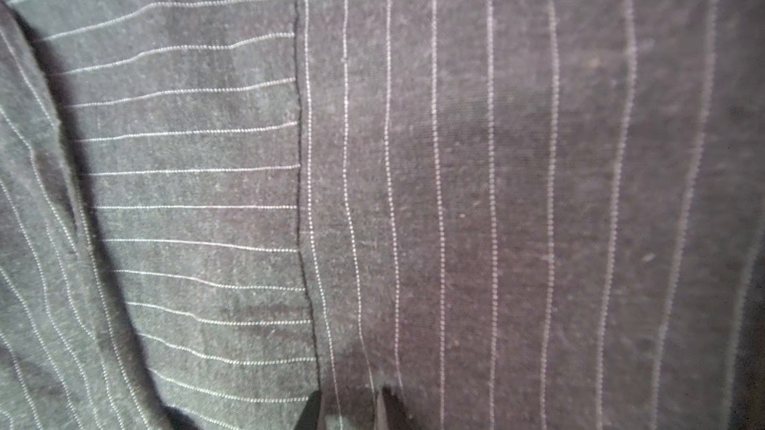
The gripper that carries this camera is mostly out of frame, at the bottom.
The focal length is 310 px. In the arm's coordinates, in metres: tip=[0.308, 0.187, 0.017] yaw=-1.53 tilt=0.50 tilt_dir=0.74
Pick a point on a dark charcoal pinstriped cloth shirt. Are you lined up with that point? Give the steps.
Dark charcoal pinstriped cloth shirt: pixel (447, 184)
Going straight down, the gripper lands at: (354, 398)
Offset right in the image ≈ 0.027 m
Offset up in the image ≈ 0.064 m
Image right, in the arm's axes = (cos(yaw), sin(yaw)) = (cos(-1.53), sin(-1.53)) = (0.041, -0.999)
Image up, in the arm's axes = (-sin(yaw), cos(yaw)) = (0.999, 0.041)
Move = offset right * image right + offset up * image up = 0.027 * (0.041, -0.999) + 0.064 * (0.999, 0.041) = (0.065, -0.024) m
Target = tip + move = (0.308, 0.187) + (0.065, -0.024) = (0.373, 0.163) m
Length of the move = sqrt(0.065^2 + (-0.024)^2) = 0.069 m
Lined up (within 0.02 m)? 0.069 >= 0.02, so no
